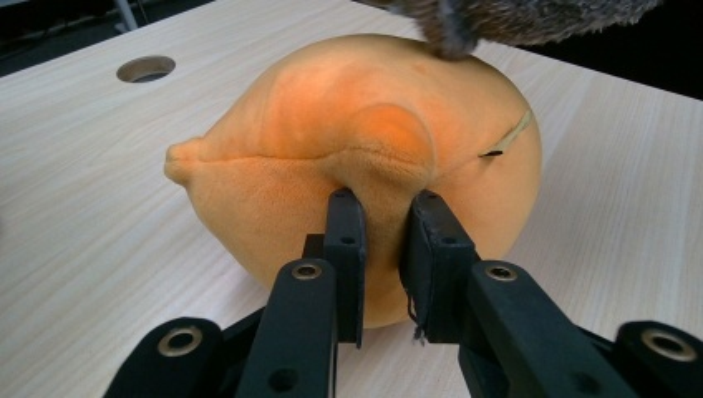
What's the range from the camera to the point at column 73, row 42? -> 68 inches
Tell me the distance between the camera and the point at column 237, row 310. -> 7 inches
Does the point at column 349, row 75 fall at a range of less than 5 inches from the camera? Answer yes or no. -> yes
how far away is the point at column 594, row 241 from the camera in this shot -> 8 inches
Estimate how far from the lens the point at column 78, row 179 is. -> 9 inches
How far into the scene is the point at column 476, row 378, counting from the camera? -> 3 inches
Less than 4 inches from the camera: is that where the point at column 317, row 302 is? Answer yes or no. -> yes
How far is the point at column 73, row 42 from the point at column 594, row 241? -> 89 inches
